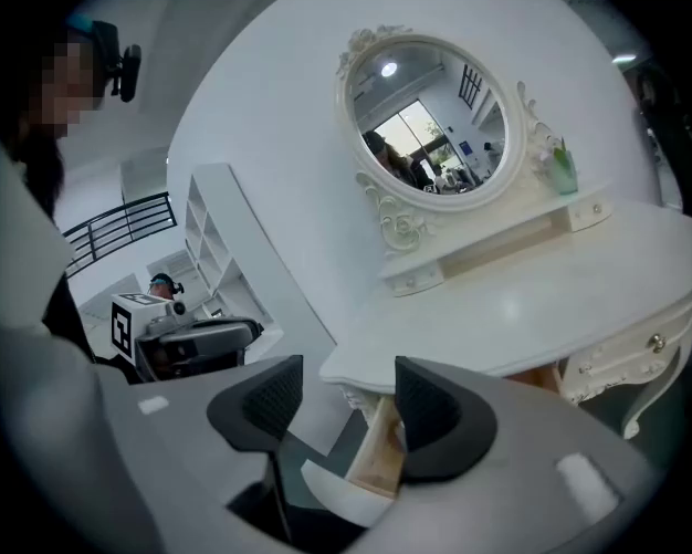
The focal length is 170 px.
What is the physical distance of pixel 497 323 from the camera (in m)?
0.218

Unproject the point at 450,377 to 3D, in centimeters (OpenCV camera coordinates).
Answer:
(5.0, 4.9, 6.6)

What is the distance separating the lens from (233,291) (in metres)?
1.238

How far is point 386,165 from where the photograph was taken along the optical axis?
0.459m

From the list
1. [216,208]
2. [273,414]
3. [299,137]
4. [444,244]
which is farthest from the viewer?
[216,208]

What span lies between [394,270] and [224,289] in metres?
1.337

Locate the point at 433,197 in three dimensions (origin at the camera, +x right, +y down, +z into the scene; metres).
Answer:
(0.254, -0.230, 0.422)

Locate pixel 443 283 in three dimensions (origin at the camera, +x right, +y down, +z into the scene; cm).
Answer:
(27.2, 1.9, 42.6)

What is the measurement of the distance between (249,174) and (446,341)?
114.0 cm

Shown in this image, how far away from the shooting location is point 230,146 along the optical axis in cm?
75.5

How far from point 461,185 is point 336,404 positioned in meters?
1.341

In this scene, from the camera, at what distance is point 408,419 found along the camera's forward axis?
82 mm

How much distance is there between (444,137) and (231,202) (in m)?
1.055

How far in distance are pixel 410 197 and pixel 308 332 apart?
882 mm

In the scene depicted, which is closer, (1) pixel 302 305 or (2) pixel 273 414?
(2) pixel 273 414

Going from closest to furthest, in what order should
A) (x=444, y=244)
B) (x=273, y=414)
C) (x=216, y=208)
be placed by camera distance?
1. (x=273, y=414)
2. (x=444, y=244)
3. (x=216, y=208)

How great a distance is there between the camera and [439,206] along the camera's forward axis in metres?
0.423

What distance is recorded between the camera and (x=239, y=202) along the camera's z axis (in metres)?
0.846

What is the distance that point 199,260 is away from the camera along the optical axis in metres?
1.111

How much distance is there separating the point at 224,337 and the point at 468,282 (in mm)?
481

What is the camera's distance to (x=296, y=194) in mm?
706

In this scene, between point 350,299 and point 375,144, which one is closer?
point 375,144

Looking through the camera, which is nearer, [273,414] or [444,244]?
[273,414]
